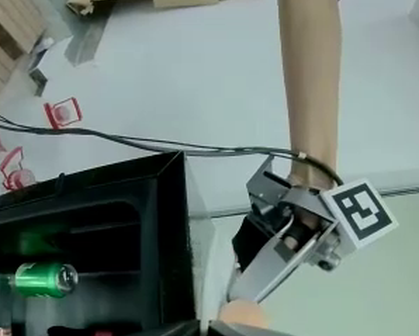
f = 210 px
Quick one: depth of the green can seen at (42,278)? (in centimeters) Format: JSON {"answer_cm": 25.7}
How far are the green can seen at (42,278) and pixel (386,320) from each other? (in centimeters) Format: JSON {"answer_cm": 107.1}
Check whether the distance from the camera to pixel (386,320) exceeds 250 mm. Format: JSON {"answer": true}
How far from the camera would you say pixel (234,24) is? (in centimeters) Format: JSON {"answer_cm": 116.9}
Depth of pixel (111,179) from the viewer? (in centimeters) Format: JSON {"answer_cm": 15.9}
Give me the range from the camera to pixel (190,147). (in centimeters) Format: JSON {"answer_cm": 80.0}
